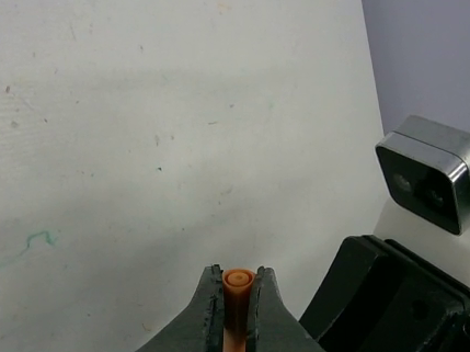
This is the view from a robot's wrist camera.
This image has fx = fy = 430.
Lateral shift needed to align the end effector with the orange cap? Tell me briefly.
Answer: Roughly 0.002m to the left for the orange cap.
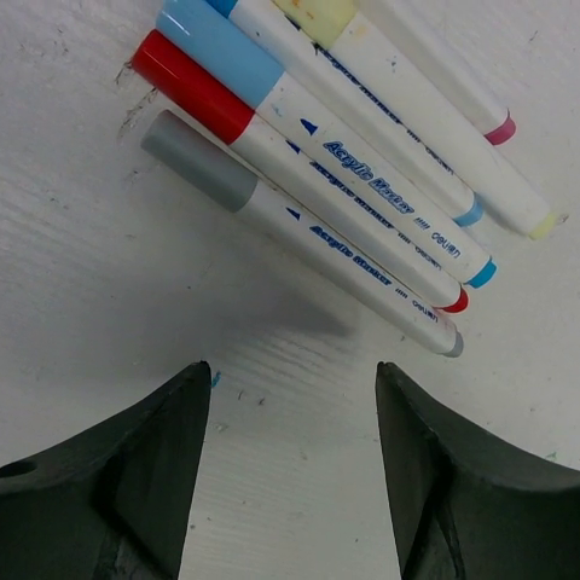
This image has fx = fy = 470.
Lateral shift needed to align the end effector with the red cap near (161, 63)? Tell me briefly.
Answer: Roughly 0.031m to the left for the red cap near (161, 63).
